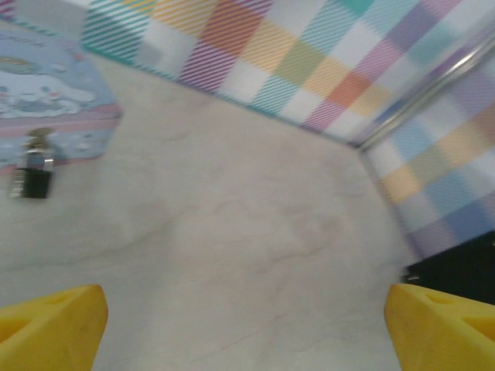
From what the wrist cam shows, up or down to be dead-on the tin seen at (46,100)? Answer: up
left or right of the jaws: the padlock seen at (32,174) Answer: left
By how much, and which way, is the tin seen at (46,100) off to the side of the gripper? Answer: left: 0.193 m
In gripper-forward terms, how far away is the padlock seen at (32,174) from the tips? Answer: approx. 0.203 m
